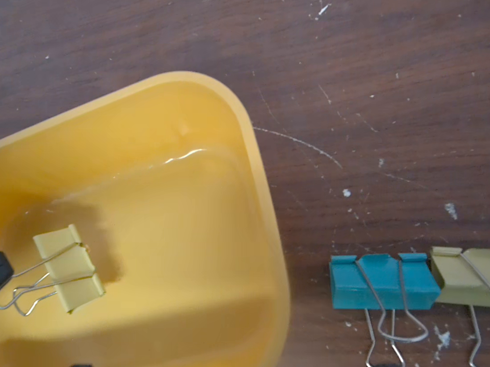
1. How wide is the blue clip located at [381, 280] where the fingers would close on it? Use cm. Tell me briefly.
Maybe 3.0 centimeters.
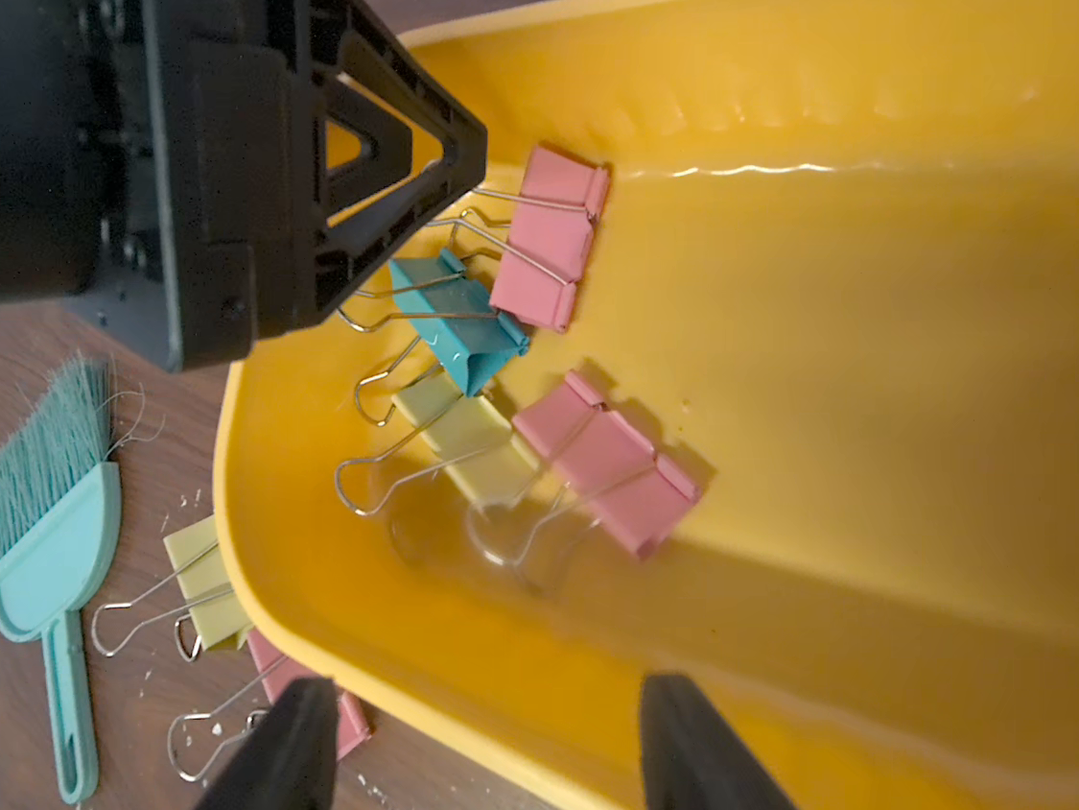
2. How wide is the pink clip located at [551, 238] where the fingers would close on it? Use cm. Tell me briefly.
Maybe 2.7 centimeters.
